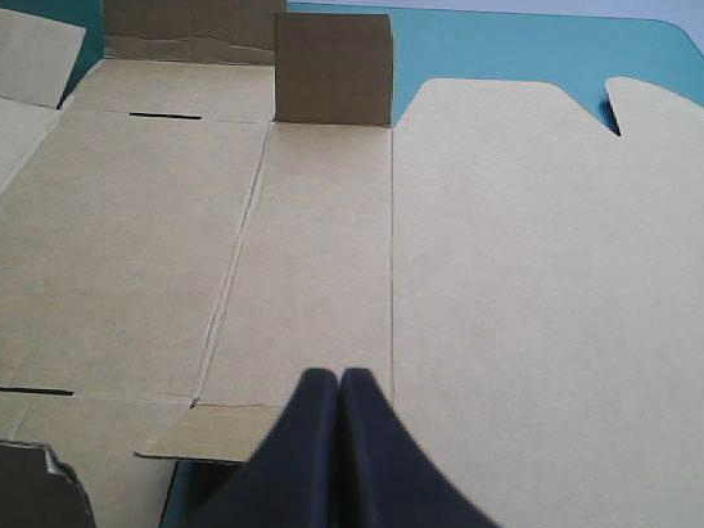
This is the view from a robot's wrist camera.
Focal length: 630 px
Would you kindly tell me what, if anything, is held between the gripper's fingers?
Nothing that can be seen
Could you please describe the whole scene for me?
A large piece of brown cardboard, creased and slotted like an unfolded box, lies open on a teal surface. Some of its flaps stand up along the far side, and a pale area is visible beyond the surface. Two dark, tapered gripper fingers reach in from the bottom of the view.
What is the distance between the surface at 470,149 and the box located at 306,225, measured point to point?
Close to 16.0 cm.
Depth to the box located at 306,225, please.
The camera is 42.7 cm from the box located at 306,225.
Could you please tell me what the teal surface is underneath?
The flattened cardboard
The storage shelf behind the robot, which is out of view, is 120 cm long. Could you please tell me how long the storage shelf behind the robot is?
The storage shelf is 120 cm long.
